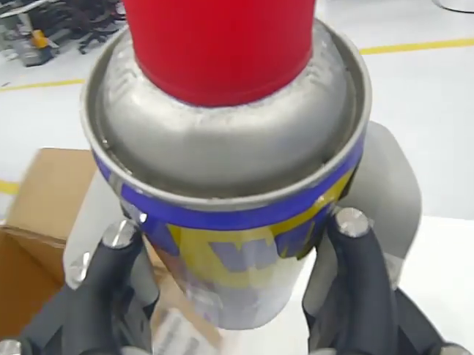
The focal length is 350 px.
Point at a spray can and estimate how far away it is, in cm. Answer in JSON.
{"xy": [226, 116], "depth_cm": 6.6}
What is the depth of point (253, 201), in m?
0.068
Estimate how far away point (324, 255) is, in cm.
8.9
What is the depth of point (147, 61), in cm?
6.5
